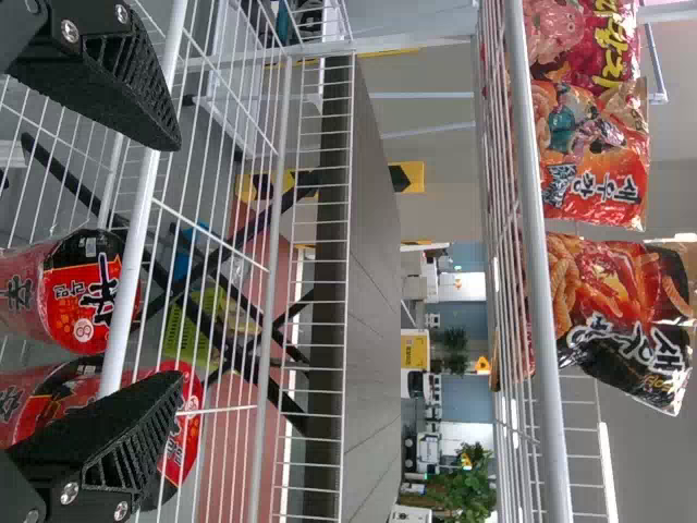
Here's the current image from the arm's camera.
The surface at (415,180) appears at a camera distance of 165.8cm.
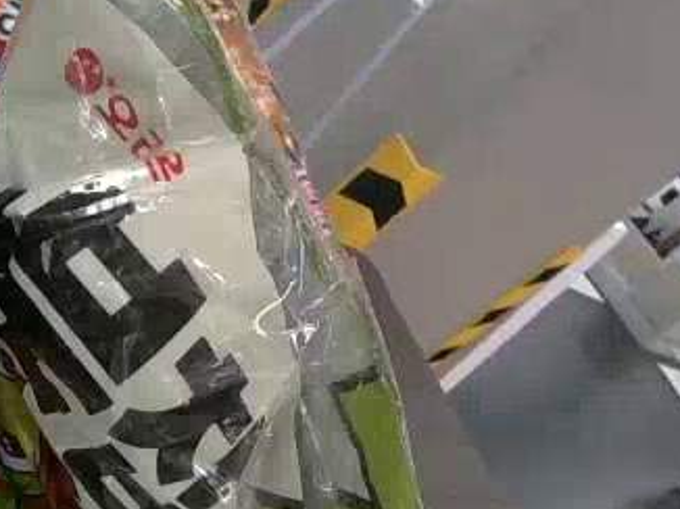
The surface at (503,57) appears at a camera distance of 153.0cm.
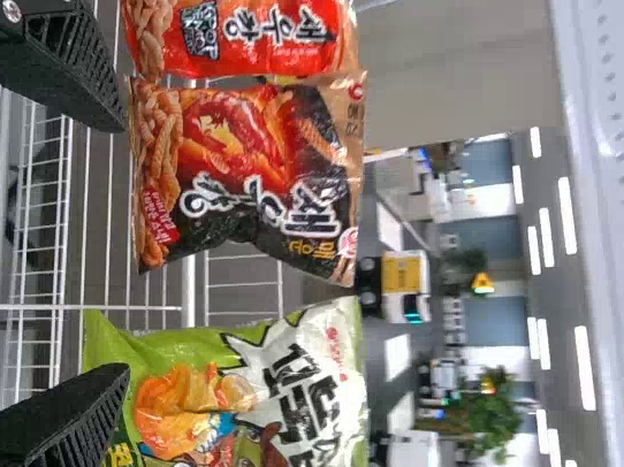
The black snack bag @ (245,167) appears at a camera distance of 34.2cm.
